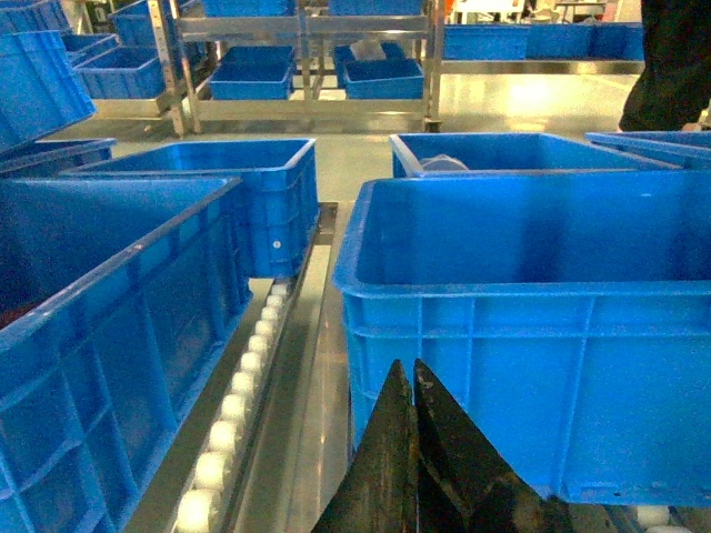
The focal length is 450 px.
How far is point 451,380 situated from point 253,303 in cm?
47.7

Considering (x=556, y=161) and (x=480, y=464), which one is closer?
(x=480, y=464)

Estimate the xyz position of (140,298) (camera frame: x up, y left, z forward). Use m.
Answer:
(-0.016, 0.165, 0.326)

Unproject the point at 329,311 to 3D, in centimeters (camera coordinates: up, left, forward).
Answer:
(-4.4, 4.7, 56.3)

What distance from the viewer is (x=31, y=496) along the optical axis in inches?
8.84

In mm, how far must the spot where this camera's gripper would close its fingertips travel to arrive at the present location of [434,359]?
171

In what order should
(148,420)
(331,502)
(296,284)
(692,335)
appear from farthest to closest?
(296,284) → (148,420) → (692,335) → (331,502)

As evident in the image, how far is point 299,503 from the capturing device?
32.6cm

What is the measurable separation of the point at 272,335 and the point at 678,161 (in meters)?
0.673

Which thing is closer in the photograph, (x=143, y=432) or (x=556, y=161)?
(x=143, y=432)

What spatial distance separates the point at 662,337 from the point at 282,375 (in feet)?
1.345

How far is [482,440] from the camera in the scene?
0.075 m

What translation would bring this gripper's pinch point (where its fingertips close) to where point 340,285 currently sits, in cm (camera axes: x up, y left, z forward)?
(1.7, 2.4, 15.9)

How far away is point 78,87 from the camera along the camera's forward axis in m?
0.913

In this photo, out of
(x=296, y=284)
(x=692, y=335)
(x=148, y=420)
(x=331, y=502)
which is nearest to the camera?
(x=331, y=502)

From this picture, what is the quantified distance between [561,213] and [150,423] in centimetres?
49.1

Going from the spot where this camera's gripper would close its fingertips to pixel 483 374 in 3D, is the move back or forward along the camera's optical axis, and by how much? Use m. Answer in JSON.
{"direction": "forward", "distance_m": 0.169}

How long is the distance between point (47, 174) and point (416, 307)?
2.682 feet

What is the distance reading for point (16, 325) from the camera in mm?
216

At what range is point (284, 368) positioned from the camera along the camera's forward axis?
562 millimetres

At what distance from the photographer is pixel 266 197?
2.040ft

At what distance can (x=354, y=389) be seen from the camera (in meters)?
0.291

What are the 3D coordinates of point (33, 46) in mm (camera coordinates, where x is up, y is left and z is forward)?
(433, 625, 840)

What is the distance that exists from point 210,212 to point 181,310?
0.116 meters

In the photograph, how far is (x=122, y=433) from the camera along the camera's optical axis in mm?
303

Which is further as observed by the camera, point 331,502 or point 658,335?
point 658,335

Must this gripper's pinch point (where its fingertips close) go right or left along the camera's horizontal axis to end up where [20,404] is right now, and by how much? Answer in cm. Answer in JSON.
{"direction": "left", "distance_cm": 17.6}
